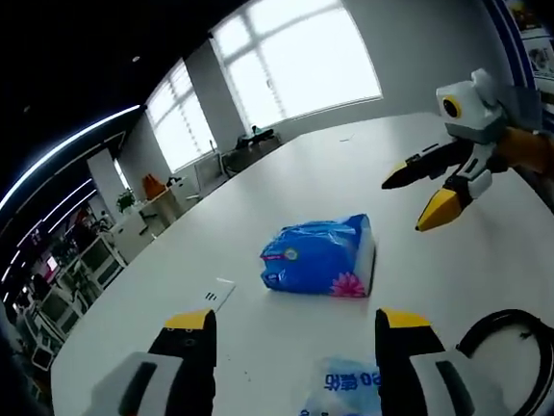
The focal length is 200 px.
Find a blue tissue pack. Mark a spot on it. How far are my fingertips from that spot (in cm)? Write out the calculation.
Where the fingertips would meet: at (297, 293), depth ≈ 12.4 cm
Blue tissue pack: at (315, 257), depth ≈ 22.1 cm
Ahead = object depth - fingertip depth = 22.1 - 12.4 = 9.7 cm
Right of the fingertips ≈ 1.9 cm
Down from the fingertips ≈ -0.4 cm
Distance = sqrt(ahead^2 + right^2 + down^2) = sqrt(9.7^2 + 1.9^2 + (-0.4)^2) = 9.9 cm
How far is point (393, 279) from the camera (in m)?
0.218
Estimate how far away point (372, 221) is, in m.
0.331
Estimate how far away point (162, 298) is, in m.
0.332
